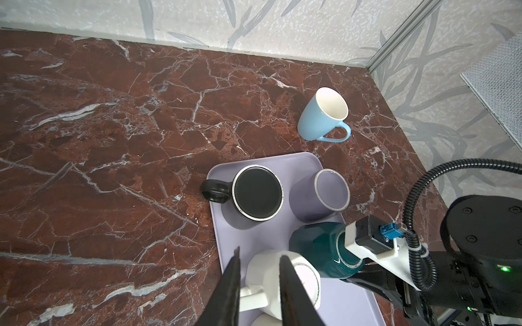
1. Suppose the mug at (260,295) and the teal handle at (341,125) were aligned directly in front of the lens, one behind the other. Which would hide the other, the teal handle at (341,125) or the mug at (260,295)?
The mug
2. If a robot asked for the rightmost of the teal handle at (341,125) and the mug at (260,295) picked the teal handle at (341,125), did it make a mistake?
No
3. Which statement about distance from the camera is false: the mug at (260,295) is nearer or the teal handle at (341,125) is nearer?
The teal handle is nearer
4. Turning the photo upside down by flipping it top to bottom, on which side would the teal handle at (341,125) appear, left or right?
Right
